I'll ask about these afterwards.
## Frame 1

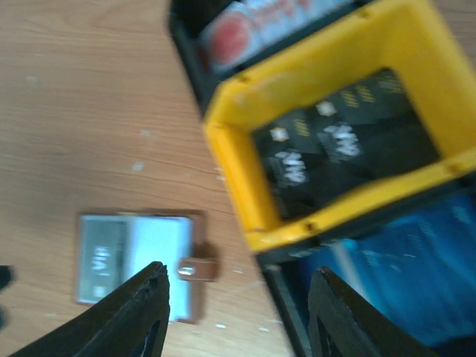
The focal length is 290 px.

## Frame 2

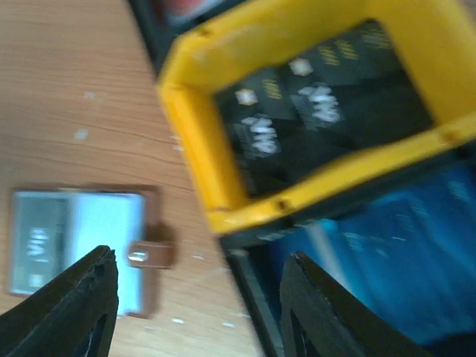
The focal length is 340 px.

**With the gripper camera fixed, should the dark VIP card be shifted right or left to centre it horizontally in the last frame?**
Left

